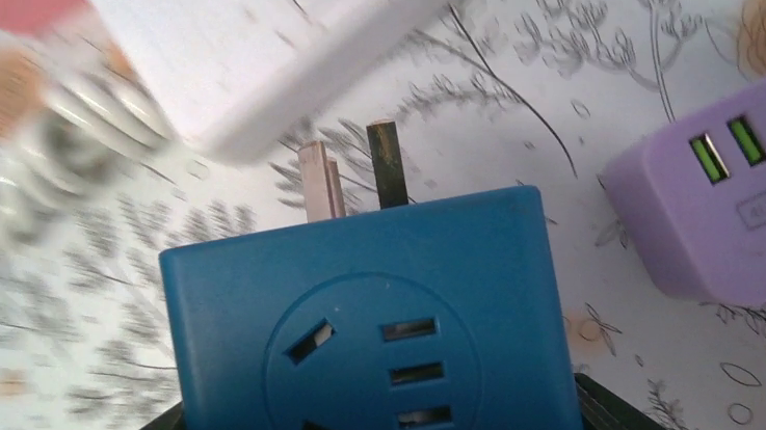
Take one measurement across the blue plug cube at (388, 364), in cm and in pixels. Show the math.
Physical size ~ 5.9 cm
Endpoints: (183, 399), (563, 335)
Size in the image = sqrt((563 - 183)**2 + (399 - 335)**2) = 385 px
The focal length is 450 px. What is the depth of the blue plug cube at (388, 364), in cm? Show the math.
Distance from the camera = focal length * physical size / size in the image = 450 * 5.9 / 385 = 6.9 cm
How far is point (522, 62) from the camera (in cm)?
14.7
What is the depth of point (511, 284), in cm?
6.7
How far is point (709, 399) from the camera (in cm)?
13.2
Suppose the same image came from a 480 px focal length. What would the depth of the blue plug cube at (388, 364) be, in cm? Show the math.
Distance from the camera = focal length * physical size / size in the image = 480 * 5.9 / 385 = 7.4 cm
